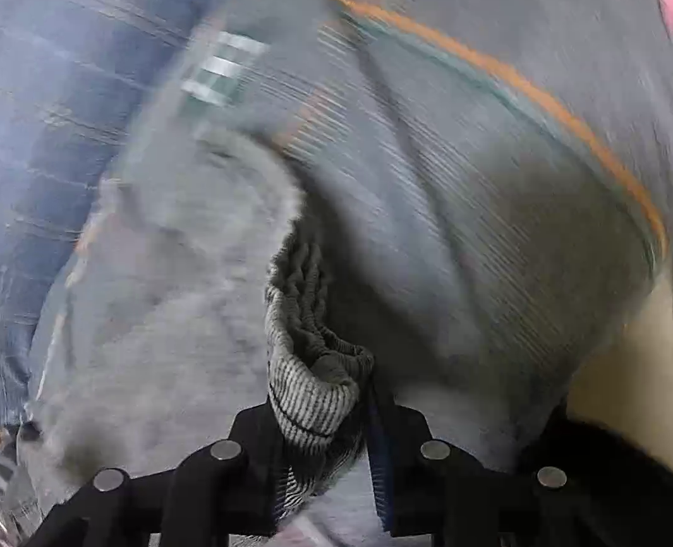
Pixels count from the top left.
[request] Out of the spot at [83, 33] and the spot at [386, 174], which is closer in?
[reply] the spot at [386, 174]
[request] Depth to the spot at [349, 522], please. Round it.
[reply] 0.14 m
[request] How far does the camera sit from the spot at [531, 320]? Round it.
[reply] 0.12 m
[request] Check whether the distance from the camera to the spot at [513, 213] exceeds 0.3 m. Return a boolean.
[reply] false
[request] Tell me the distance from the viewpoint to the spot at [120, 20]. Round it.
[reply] 0.36 m
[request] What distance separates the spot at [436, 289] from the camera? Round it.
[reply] 0.14 m
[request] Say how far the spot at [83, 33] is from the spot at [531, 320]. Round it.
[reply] 0.55 m
